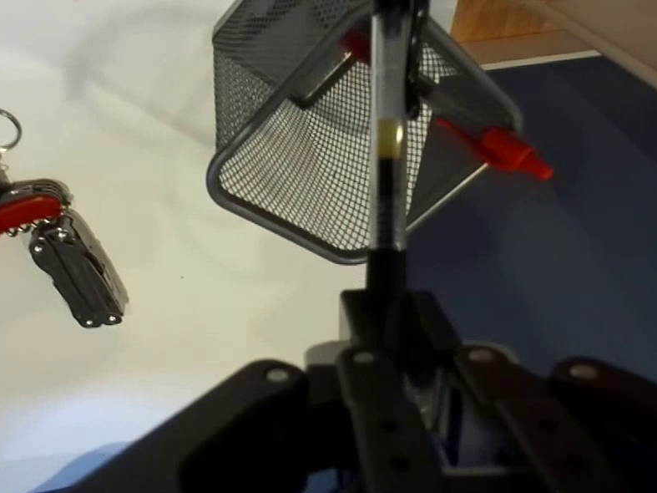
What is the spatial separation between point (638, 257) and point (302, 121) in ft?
2.28

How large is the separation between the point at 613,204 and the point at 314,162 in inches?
29.64

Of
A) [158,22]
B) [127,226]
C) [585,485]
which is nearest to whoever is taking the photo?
[585,485]

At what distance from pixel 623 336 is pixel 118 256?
2.088ft

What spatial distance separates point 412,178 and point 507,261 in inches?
24.12

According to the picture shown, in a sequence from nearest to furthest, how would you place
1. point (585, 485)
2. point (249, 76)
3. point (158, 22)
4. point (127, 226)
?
1. point (585, 485)
2. point (249, 76)
3. point (158, 22)
4. point (127, 226)

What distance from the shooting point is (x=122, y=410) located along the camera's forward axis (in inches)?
20.80

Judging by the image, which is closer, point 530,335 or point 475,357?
point 475,357

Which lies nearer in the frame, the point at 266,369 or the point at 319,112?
the point at 266,369

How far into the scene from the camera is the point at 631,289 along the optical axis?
82.5 cm

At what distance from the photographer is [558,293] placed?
815mm

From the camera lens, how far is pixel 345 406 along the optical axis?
107 millimetres

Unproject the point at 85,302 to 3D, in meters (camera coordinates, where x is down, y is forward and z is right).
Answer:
(0.037, 0.385, -0.158)

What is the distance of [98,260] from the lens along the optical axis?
379mm

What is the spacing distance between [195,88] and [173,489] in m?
0.26

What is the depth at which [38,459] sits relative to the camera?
1.809 feet

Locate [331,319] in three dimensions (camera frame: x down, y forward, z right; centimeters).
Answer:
(6.1, 50.8, 0.2)

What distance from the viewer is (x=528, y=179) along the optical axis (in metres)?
0.96

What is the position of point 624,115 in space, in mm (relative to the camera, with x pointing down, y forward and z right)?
(-217, 1071, 489)

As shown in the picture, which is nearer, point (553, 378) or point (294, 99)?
point (553, 378)

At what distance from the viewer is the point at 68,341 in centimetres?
43.8

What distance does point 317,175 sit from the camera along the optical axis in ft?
0.98

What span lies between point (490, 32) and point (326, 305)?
0.87m
